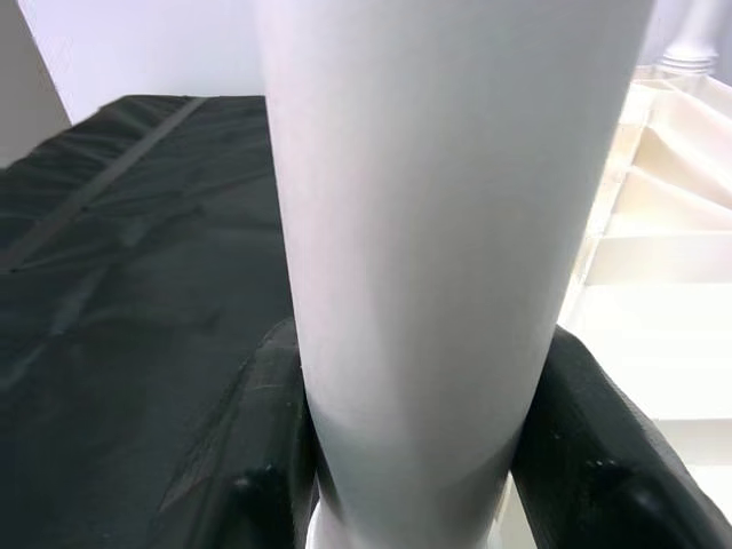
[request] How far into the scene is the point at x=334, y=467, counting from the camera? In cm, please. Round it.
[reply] 7 cm.
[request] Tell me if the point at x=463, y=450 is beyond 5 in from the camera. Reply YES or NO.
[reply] NO
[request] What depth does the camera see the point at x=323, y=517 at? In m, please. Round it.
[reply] 0.08 m or so.
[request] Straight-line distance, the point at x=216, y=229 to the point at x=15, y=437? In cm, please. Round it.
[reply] It's about 19 cm.
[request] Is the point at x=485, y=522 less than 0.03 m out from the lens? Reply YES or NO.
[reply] NO
